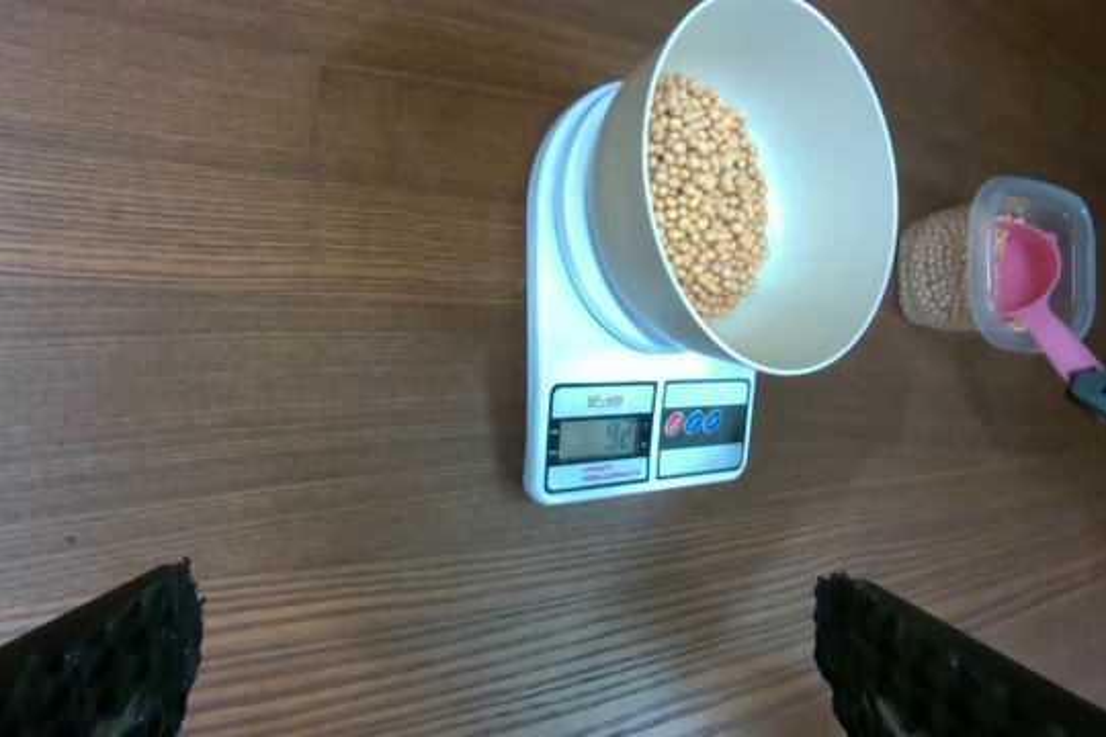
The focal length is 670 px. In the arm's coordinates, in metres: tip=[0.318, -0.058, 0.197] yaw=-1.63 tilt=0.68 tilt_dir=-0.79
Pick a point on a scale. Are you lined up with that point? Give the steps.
Scale: at (637, 406)
Going straight down, the gripper lands at: (283, 460)
Error right in the picture: about 0.175 m
Error up in the picture: about 0.023 m
Picture right, in the arm's axes = (cos(yaw), sin(yaw)) = (cos(-1.63), sin(-1.63)) = (-0.059, -0.998)
Picture up, in the arm's axes = (-sin(yaw), cos(yaw)) = (0.998, -0.059)
Move = error right * picture right + error up * picture up = 0.175 * (-0.059, -0.998) + 0.023 * (0.998, -0.059) = (0.013, -0.176) m
Goal = tip + move = (0.318, -0.058) + (0.013, -0.176) = (0.331, -0.234) m
Distance to move = sqrt(0.013^2 + (-0.176)^2) = 0.176 m
Lined up (within 0.02 m)? 0.176 >= 0.02, so no
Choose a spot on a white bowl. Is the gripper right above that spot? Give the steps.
White bowl: at (760, 50)
Going straight down, the gripper lands at: (283, 460)
Error right in the picture: about 0.201 m
Error up in the picture: about 0.196 m
Picture right, in the arm's axes = (cos(yaw), sin(yaw)) = (cos(-1.63), sin(-1.63)) = (-0.059, -0.998)
Picture up, in the arm's axes = (-sin(yaw), cos(yaw)) = (0.998, -0.059)
Move = error right * picture right + error up * picture up = 0.201 * (-0.059, -0.998) + 0.196 * (0.998, -0.059) = (0.184, -0.212) m
Goal = tip + move = (0.318, -0.058) + (0.184, -0.212) = (0.502, -0.270) m
Distance to move = sqrt(0.184^2 + (-0.212)^2) = 0.281 m
Lined up (within 0.02 m)? 0.281 >= 0.02, so no
